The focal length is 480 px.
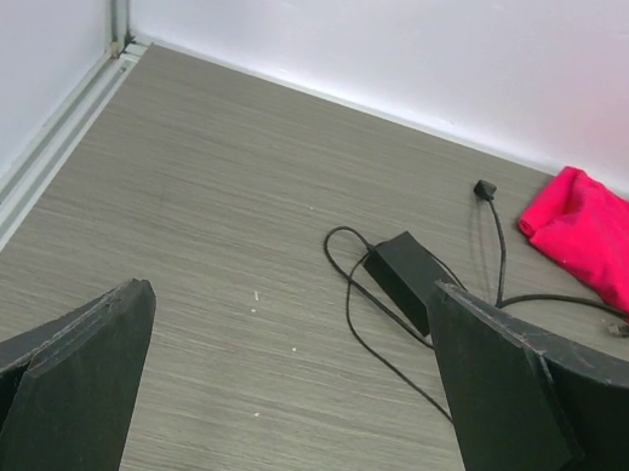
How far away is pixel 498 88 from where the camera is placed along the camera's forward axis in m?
0.711

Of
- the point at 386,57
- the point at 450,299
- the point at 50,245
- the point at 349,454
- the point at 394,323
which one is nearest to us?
the point at 450,299

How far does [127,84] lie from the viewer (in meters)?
0.614

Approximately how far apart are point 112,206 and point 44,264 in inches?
3.61

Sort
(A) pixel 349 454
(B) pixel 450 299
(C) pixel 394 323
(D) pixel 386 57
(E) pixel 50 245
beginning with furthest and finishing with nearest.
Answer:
(D) pixel 386 57 > (C) pixel 394 323 > (E) pixel 50 245 > (A) pixel 349 454 > (B) pixel 450 299

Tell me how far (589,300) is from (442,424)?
291 millimetres

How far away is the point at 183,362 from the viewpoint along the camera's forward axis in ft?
1.365

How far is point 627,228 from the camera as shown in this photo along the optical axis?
68.4cm

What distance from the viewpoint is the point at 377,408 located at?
1.451 ft

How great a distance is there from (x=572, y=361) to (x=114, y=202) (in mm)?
489

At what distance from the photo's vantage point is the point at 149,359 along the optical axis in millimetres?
410

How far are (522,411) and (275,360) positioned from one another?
1.213 ft

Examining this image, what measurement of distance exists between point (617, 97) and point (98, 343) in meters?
0.801

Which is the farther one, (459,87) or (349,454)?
(459,87)

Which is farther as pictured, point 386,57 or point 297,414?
point 386,57

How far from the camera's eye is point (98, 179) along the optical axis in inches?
20.01

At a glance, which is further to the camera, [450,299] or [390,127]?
[390,127]

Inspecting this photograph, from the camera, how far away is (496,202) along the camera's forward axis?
0.678m

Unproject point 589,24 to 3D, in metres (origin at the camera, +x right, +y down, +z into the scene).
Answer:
(0.362, -0.277, 0.629)

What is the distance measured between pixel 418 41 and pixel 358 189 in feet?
0.786

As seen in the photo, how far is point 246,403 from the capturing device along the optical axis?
1.348 feet

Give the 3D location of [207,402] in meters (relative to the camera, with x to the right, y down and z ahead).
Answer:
(-0.091, 0.143, 0.402)

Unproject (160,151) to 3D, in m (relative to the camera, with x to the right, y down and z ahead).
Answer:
(-0.183, -0.099, 0.559)
